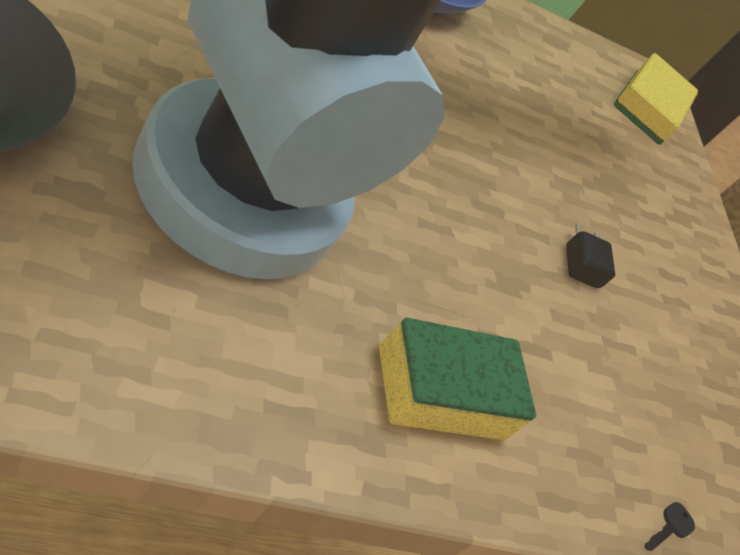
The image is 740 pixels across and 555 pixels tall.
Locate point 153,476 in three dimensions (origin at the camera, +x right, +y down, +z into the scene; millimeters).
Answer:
(-110, 101, 478)

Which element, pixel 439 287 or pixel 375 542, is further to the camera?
pixel 439 287

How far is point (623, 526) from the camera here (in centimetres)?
62.1

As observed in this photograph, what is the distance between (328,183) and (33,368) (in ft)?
0.618

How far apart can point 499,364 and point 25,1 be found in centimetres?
37.7

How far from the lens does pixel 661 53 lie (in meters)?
2.109

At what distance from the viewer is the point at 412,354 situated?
56.5cm

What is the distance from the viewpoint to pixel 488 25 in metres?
0.910

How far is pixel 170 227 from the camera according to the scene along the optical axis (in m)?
0.561

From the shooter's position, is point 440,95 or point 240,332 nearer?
point 440,95

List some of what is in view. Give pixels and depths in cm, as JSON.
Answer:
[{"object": "charger", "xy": [590, 258], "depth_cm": 73.1}]

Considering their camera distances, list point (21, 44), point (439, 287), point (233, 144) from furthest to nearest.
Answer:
point (439, 287) → point (21, 44) → point (233, 144)

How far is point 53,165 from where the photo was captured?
1.831 feet

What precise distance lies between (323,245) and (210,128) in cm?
9.9

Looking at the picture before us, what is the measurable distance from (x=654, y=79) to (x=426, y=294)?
1.461 ft

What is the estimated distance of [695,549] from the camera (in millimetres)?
642

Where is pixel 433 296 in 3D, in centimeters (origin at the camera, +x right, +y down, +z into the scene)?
(4.4, 1.3, 65.6)

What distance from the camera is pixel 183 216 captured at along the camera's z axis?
55.0 centimetres
